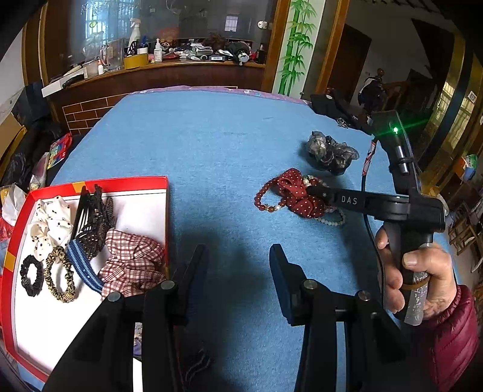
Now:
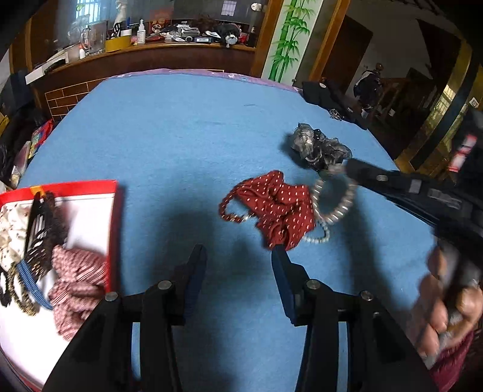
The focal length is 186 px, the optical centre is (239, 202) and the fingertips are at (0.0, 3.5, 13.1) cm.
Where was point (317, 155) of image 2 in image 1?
[330, 157]
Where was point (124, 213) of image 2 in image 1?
[172, 205]
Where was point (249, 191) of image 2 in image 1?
[283, 182]
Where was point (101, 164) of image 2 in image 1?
[141, 167]
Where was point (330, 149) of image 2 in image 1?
[340, 151]
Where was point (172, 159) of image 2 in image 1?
[207, 163]
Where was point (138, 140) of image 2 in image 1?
[171, 148]
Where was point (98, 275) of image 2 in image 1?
[155, 253]
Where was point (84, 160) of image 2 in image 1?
[121, 164]
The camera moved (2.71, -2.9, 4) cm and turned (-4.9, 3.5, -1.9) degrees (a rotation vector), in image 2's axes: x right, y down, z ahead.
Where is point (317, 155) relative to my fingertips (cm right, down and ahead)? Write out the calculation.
In image 1: (330, 157)
Lens distortion: too large to triangulate
Estimated depth ≈ 25.3 cm
Right of the camera ≈ 11.5 cm
Down from the camera ≈ -7.0 cm
From the fingertips = (right, down, depth) − fingertips = (11.5, -7.0, 25.3) − (0.0, 3.5, 13.1) = (11.5, -10.5, 12.2) cm
Is that point where the fingertips would close? no
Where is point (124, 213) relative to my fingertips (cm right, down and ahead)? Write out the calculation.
In image 1: (172, 205)
Lens distortion: too large to triangulate
Estimated depth ≈ 17.7 cm
Right of the camera ≈ -12.8 cm
Down from the camera ≈ 1.3 cm
From the fingertips = (right, down, depth) − fingertips = (-12.8, 1.3, 17.7) − (0.0, 3.5, 13.1) = (-12.8, -2.2, 4.6) cm
Is that point where the fingertips would close? no
